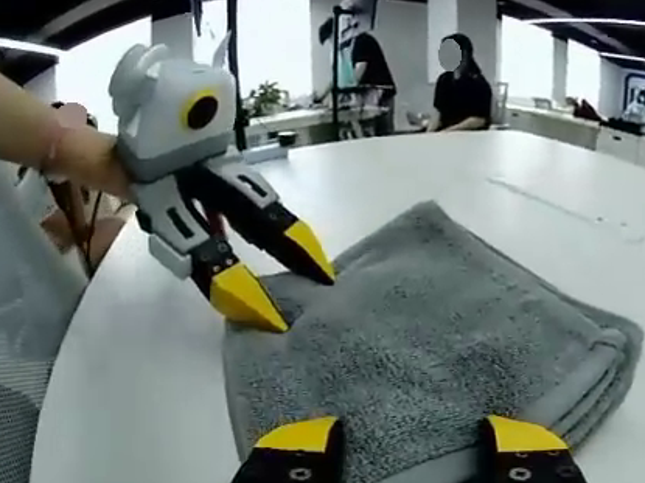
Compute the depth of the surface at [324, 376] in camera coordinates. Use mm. It's roughly 135 mm from the lens.
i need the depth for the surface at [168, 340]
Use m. Depth: 0.210 m.
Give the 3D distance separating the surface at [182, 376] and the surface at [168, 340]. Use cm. Just about 4.2 cm.
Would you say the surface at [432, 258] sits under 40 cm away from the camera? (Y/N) Y
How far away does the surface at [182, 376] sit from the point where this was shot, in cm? I'd say 17.8 cm.
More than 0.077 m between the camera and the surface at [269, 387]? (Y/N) Y
